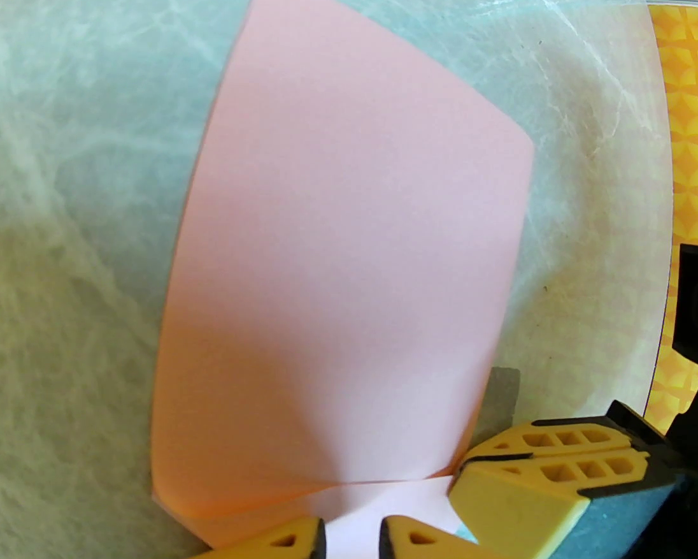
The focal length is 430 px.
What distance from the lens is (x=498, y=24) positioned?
0.357ft

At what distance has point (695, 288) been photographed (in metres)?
0.11

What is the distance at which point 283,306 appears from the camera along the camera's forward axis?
2.95 inches

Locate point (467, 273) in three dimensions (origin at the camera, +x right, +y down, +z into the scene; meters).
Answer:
(0.031, -0.002, 0.109)

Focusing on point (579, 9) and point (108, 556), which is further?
point (579, 9)

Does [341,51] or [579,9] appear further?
[579,9]

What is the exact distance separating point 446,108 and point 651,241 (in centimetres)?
31.4

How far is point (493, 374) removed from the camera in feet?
0.42

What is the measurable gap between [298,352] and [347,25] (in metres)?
0.07

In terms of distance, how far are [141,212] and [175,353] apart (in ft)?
0.07

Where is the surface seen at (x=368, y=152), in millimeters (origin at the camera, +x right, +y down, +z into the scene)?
(4, -25, 82)

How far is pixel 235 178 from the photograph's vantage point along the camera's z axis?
0.216ft

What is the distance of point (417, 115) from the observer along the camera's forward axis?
0.09m

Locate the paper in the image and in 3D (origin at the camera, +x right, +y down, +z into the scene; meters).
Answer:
(341,257), at (-0.001, -0.004, 0.082)

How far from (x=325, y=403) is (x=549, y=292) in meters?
0.10

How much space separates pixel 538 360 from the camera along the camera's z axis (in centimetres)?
15.0

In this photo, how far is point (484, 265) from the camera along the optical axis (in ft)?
0.38

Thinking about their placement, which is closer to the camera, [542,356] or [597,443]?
[597,443]
